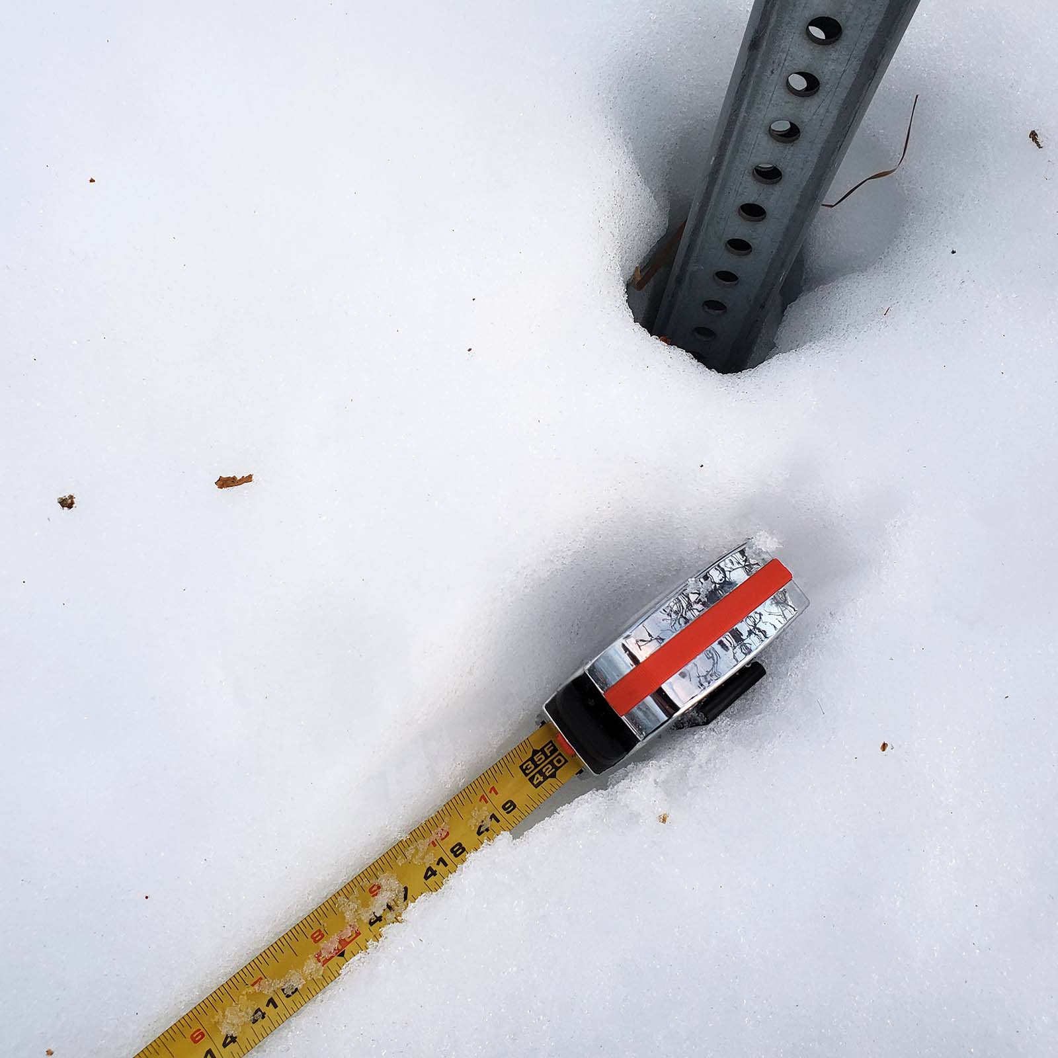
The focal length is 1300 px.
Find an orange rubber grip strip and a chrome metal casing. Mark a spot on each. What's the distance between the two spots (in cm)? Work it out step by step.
Orange rubber grip strip: pixel (697, 637), depth ≈ 38.9 cm
Chrome metal casing: pixel (705, 661), depth ≈ 39.0 cm
Offset in the image plane ≈ 0.8 cm
Depth offset = 39.0 − 38.9 = 0.1 cm
Total distance = √(offset in the image plane² + depth offset²) = √(0.8² + 0.1²) = 0.8 cm
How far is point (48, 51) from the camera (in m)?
0.424
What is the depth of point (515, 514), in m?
0.410
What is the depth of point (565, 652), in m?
0.422
